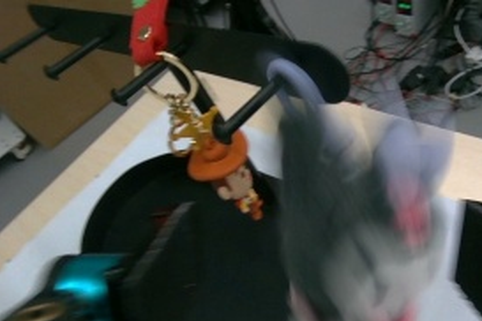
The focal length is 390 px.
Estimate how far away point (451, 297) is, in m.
0.264
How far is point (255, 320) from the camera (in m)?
0.290
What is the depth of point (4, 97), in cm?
147.0
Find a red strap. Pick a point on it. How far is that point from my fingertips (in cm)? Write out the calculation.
Where the fingertips would meet: pixel (318, 233), depth ~ 11.2 cm
Red strap: pixel (149, 37), depth ~ 17.1 cm
Forward = object depth - fingertip depth = 17.1 - 11.2 = 5.9 cm
Right of the fingertips ~ -7.1 cm
Down from the fingertips ~ -8.4 cm
Distance = sqrt(forward**2 + right**2 + down**2) = sqrt(5.9**2 + (-7.1)**2 + (-8.4)**2) = 12.5 cm
